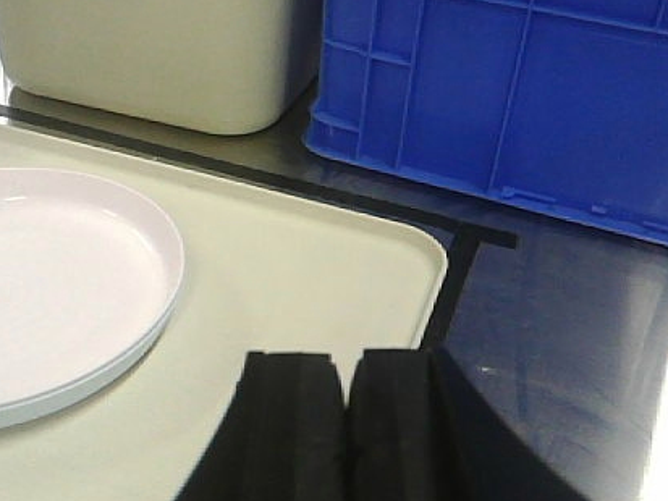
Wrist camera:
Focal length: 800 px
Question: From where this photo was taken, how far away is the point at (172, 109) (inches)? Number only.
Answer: 22.4

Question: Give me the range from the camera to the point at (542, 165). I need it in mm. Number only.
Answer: 501

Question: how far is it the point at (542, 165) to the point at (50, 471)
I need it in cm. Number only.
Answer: 33.1

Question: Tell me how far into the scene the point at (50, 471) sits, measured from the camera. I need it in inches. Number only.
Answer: 12.9

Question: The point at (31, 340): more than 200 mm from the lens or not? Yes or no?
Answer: Yes

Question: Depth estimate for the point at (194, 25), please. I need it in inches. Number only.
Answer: 20.6

